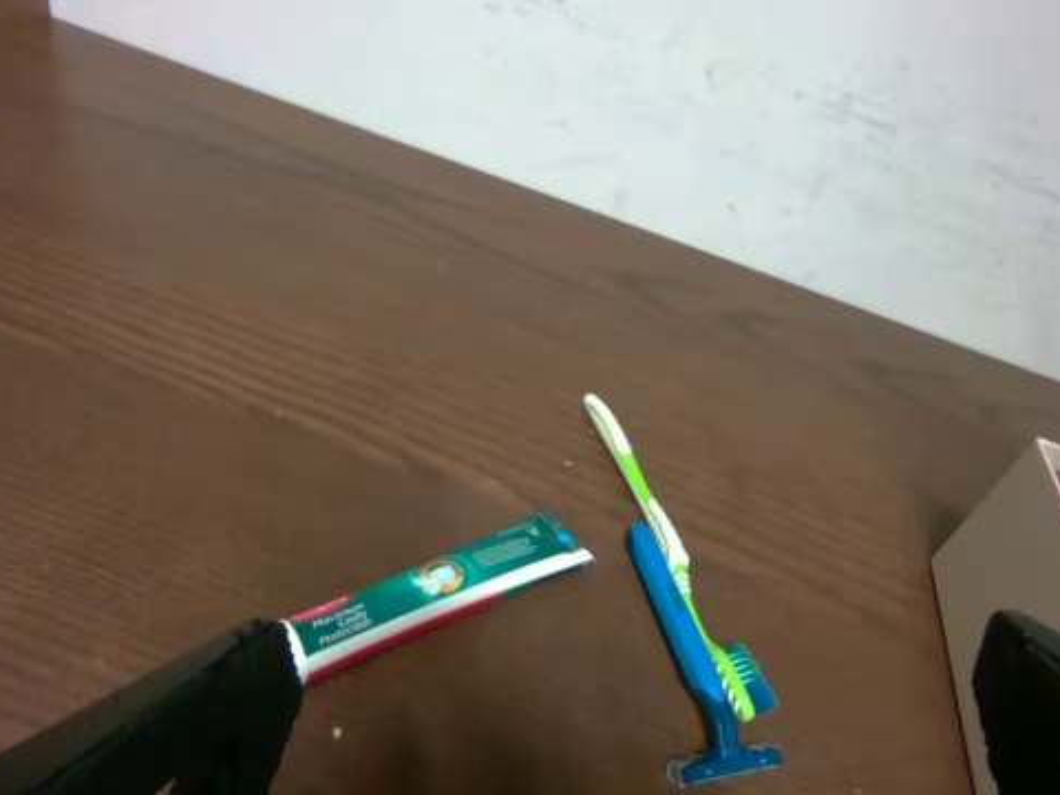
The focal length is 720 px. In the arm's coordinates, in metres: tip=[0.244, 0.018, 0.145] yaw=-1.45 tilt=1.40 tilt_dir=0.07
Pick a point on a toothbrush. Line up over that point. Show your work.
Toothbrush: at (743, 683)
Spot straight below the gripper: below the picture
Error right in the picture: about 0.096 m
Error up in the picture: about 0.099 m
Picture right, in the arm's axes = (cos(yaw), sin(yaw)) = (cos(-1.45), sin(-1.45)) = (0.121, -0.993)
Picture up, in the arm's axes = (-sin(yaw), cos(yaw)) = (0.993, 0.121)
Move = error right * picture right + error up * picture up = 0.096 * (0.121, -0.993) + 0.099 * (0.993, 0.121) = (0.110, -0.083) m
Goal = tip + move = (0.244, 0.018) + (0.110, -0.083) = (0.354, -0.065) m
Length of the move = sqrt(0.110^2 + (-0.083)^2) = 0.138 m
Lined up before the move (within 0.02 m)? 0.138 >= 0.02, so no
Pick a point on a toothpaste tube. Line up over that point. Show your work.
Toothpaste tube: at (376, 619)
Spot straight below the gripper: below the picture
Error right in the picture: about -0.040 m
Error up in the picture: about 0.092 m
Picture right, in the arm's axes = (cos(yaw), sin(yaw)) = (cos(-1.45), sin(-1.45)) = (0.121, -0.993)
Picture up, in the arm's axes = (-sin(yaw), cos(yaw)) = (0.993, 0.121)
Move = error right * picture right + error up * picture up = -0.040 * (0.121, -0.993) + 0.092 * (0.993, 0.121) = (0.087, 0.051) m
Goal = tip + move = (0.244, 0.018) + (0.087, 0.051) = (0.331, 0.069) m
Length of the move = sqrt(0.087^2 + 0.051^2) = 0.101 m
Lined up before the move (within 0.02 m)? 0.101 >= 0.02, so no
